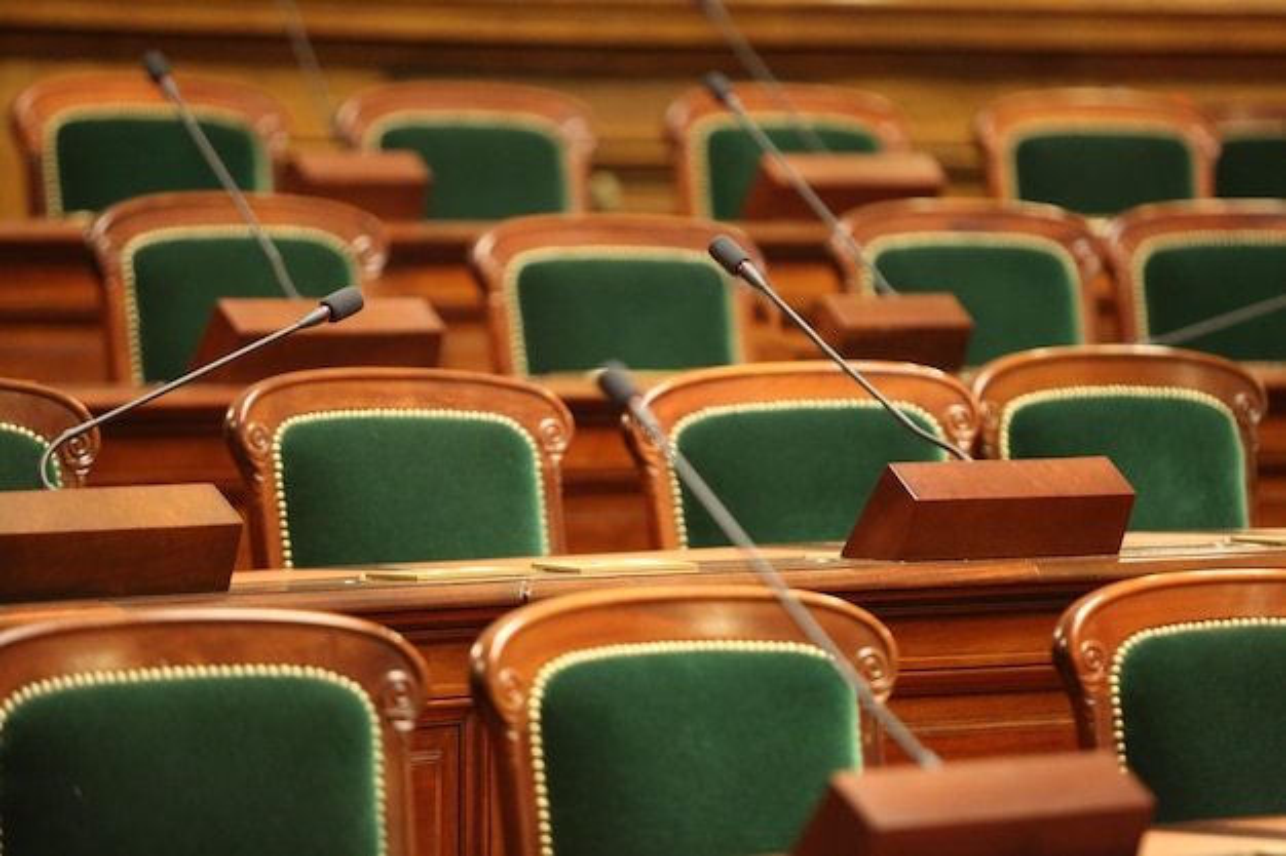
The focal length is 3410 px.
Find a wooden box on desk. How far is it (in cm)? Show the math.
Pixel: (321, 341)
Opposite edges: (198, 345), (442, 331)
Apparent size = √((442 − 198)² + (345 − 331)²) = 244 px
Physical size ≈ 29.3 cm
Distance = focal length × physical size / apparent size = 3410 × 29.3 / 244 = 409.5 cm
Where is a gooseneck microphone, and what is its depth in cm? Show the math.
Pixel: (759, 563)
Opposite edges: (602, 370), (927, 764)
Apparent size = √((927 − 602)² + (764 − 370)²) = 511 px
Physical size ≈ 47.6 cm
Distance = focal length × physical size / apparent size = 3410 × 47.6 / 511 = 317.6 cm
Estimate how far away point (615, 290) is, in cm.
447.7
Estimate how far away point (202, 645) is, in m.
2.883
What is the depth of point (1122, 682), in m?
3.170
